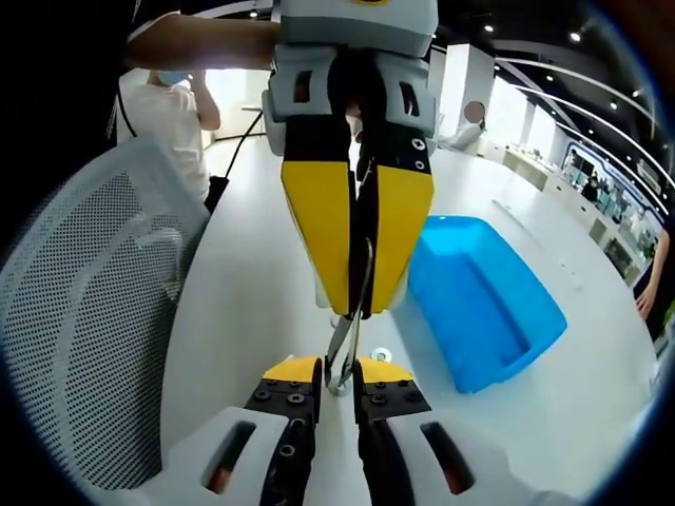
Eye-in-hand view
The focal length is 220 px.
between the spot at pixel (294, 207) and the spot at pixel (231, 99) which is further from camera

the spot at pixel (231, 99)

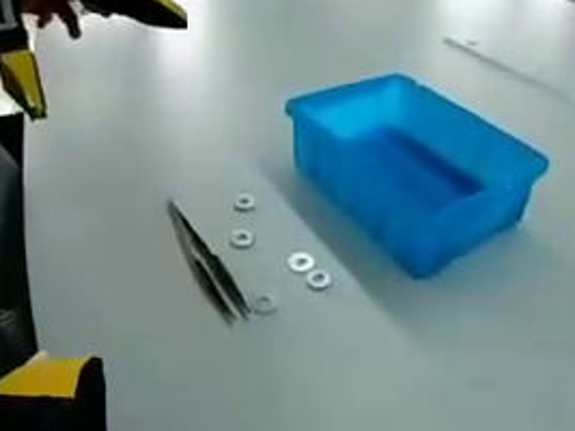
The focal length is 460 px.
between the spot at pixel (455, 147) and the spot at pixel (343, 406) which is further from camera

the spot at pixel (455, 147)

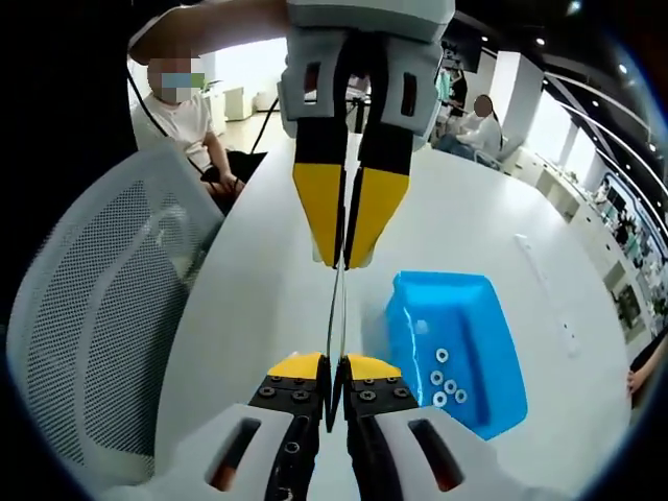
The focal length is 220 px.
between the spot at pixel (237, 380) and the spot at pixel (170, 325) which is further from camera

the spot at pixel (170, 325)

